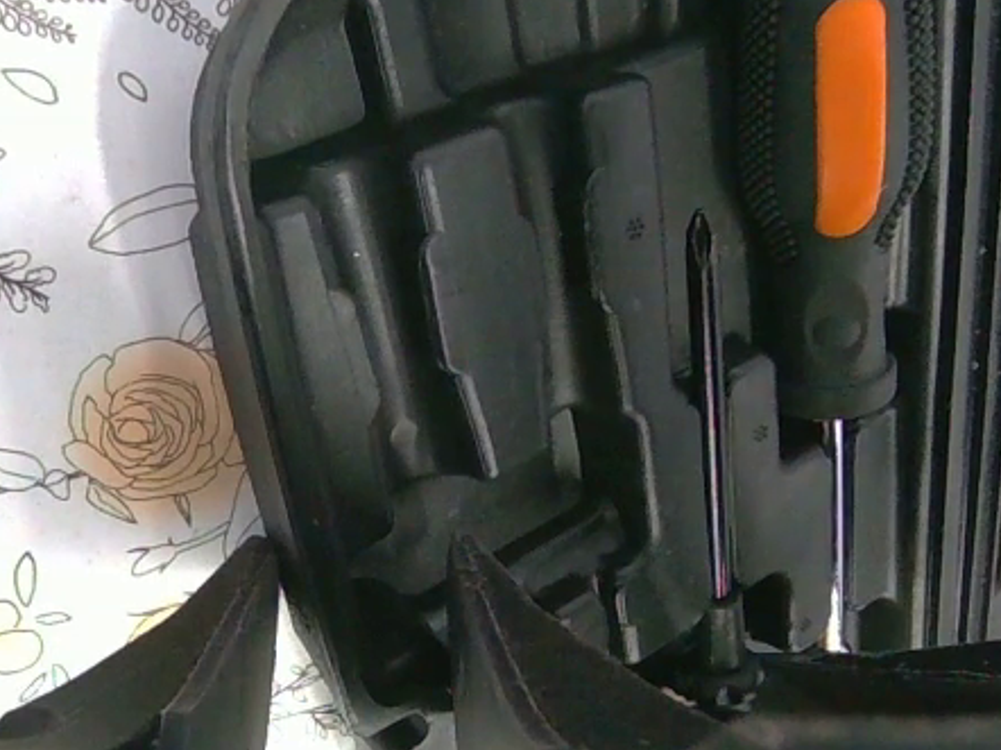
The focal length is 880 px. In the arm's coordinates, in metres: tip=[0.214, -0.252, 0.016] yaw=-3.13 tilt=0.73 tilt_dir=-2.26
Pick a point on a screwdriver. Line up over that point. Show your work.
Screwdriver: at (839, 60)
Spot straight below the gripper: (362, 554)
Gap right in the image ≈ 0.073 m
Gap up in the image ≈ 0.078 m
Image right, in the arm's axes = (cos(yaw), sin(yaw)) = (cos(-3.13), sin(-3.13)) = (-1.000, -0.012)
Image up, in the arm's axes = (-sin(yaw), cos(yaw)) = (0.012, -1.000)
Move = gap right × image right + gap up × image up = 0.073 × (-1.000, -0.012) + 0.078 × (0.012, -1.000) = (-0.072, -0.079) m
New position = tip + move = (0.214, -0.252) + (-0.072, -0.079) = (0.142, -0.331) m
Distance to move = √((-0.072)² + (-0.079)²) = 0.107 m
Lined up already (within 0.02 m)? 0.107 ≥ 0.02, so no
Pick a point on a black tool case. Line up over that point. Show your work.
Black tool case: at (465, 103)
Spot straight below the gripper: (362, 554)
Gap right in the image ≈ 0.016 m
Gap up in the image ≈ 0.072 m
Image right, in the arm's axes = (cos(yaw), sin(yaw)) = (cos(-3.13), sin(-3.13)) = (-1.000, -0.012)
Image up, in the arm's axes = (-sin(yaw), cos(yaw)) = (0.012, -1.000)
Move = gap right × image right + gap up × image up = 0.016 × (-1.000, -0.012) + 0.072 × (0.012, -1.000) = (-0.015, -0.072) m
New position = tip + move = (0.214, -0.252) + (-0.015, -0.072) = (0.199, -0.324) m
Distance to move = √((-0.015)² + (-0.072)²) = 0.074 m
Lined up already (within 0.02 m)? 0.074 ≥ 0.02, so no
